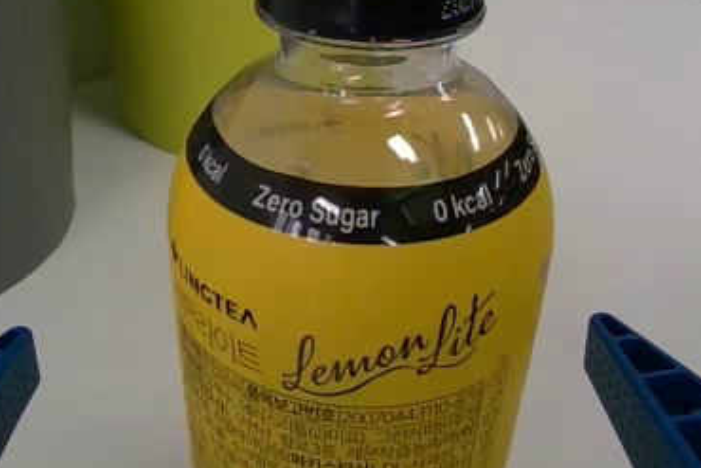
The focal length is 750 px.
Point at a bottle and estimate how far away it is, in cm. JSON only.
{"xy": [359, 264], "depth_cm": 9.7}
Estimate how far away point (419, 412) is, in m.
0.11
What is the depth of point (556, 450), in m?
0.26
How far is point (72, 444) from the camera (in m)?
0.26
